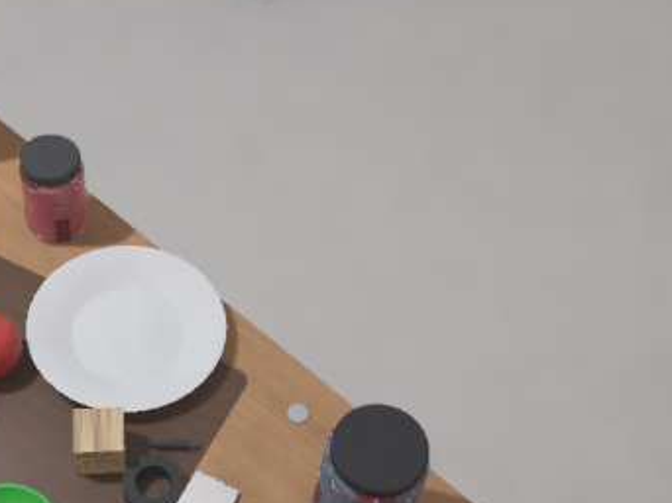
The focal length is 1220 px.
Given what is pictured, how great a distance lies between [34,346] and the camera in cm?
113.6

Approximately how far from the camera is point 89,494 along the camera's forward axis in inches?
42.35

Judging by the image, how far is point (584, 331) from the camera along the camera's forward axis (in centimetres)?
239.2

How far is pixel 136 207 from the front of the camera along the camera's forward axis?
8.002ft

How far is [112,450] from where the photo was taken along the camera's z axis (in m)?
1.06

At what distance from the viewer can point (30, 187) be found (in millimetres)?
1162

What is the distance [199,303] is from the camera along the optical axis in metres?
1.19
